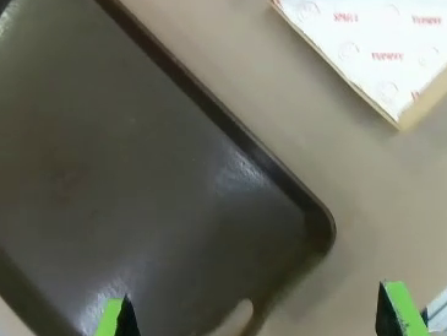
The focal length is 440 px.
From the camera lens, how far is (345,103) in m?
0.33

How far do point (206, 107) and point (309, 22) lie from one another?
4.13 inches

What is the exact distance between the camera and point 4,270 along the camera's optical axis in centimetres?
40.3

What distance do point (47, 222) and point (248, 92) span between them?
0.22 meters

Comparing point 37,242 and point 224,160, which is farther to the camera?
point 37,242

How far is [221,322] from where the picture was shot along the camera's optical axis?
0.37 meters

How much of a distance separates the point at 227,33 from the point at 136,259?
20.5cm

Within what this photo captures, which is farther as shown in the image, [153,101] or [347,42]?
[153,101]

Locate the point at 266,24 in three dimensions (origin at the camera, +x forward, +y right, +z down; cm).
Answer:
(33.6, 3.2, -11.4)

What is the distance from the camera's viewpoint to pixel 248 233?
35.7cm

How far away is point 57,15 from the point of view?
0.36 meters

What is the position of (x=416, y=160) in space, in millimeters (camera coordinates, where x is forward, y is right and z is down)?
(328, 151, -5)

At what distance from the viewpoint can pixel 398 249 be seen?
33.8cm

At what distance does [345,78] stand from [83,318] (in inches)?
12.58

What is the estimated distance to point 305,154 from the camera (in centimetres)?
34.3

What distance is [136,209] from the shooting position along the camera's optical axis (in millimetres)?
372

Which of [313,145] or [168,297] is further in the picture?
[168,297]
